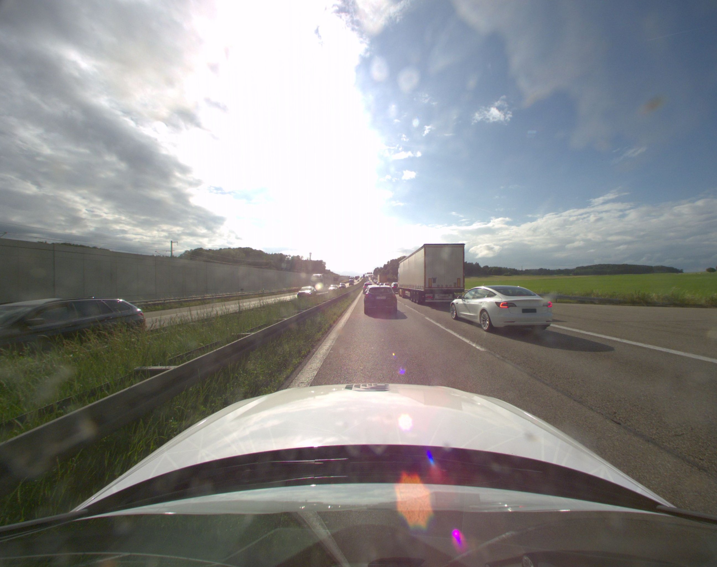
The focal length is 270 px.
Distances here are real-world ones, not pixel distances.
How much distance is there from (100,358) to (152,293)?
35.2 metres

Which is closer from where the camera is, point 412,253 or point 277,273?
point 412,253

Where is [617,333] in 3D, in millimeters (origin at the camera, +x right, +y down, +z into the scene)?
(7313, 1461, 7724)

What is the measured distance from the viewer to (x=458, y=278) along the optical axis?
17.1 m

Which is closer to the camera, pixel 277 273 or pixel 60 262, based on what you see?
pixel 60 262

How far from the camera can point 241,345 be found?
4154mm

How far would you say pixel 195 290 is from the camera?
38.7m

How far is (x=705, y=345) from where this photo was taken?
6.14 meters

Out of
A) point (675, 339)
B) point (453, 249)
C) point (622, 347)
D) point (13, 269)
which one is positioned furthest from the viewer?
point (13, 269)

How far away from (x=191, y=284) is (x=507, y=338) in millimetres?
41405

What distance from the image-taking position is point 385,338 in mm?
7498

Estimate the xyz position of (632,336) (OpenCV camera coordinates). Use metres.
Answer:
(7.24, 1.45, 7.21)

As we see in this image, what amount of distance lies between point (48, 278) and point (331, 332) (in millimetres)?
26564

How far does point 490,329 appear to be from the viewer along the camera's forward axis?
8279mm

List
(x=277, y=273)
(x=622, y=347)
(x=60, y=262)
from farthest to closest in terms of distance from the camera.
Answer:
(x=277, y=273) > (x=60, y=262) > (x=622, y=347)

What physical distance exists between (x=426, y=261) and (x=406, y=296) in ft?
36.5

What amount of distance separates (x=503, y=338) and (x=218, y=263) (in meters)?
46.9

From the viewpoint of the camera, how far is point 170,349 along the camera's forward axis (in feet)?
10.5

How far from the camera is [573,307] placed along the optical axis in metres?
16.1

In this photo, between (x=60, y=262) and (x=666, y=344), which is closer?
(x=666, y=344)

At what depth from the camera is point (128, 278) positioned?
27.8 metres

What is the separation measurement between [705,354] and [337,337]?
8047mm

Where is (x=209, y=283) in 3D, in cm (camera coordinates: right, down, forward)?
(-2417, 18, 4216)
